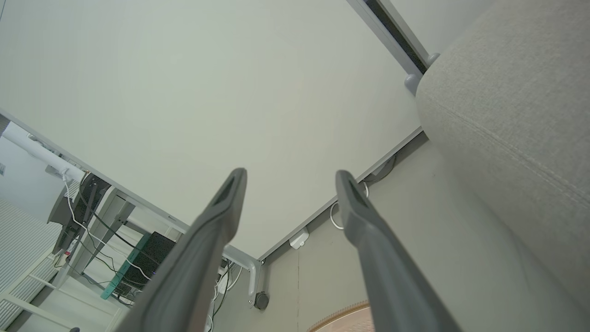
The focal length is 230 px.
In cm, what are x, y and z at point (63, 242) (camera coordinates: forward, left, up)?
(121.2, 129.9, -43.3)

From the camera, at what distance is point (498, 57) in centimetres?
26.8

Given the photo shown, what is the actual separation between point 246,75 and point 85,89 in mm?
508

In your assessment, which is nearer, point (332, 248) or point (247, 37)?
point (247, 37)

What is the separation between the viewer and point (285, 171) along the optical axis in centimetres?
82.2

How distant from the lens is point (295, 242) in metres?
0.996

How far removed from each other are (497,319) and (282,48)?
30.27 inches

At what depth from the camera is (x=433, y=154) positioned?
2.386 feet

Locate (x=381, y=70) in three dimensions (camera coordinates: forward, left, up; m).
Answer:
(0.654, -0.260, 0.279)

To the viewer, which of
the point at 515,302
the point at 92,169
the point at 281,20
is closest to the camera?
the point at 515,302

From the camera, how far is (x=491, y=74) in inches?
10.53

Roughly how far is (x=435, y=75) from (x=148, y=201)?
1010 millimetres

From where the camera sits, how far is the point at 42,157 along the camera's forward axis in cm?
98.2

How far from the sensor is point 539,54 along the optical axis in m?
0.220

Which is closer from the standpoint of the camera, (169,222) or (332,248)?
(332,248)

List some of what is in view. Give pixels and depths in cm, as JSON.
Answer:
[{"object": "seat", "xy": [507, 106], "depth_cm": 23.2}]

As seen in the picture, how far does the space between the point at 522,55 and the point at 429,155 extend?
547 millimetres

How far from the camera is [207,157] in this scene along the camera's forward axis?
791mm
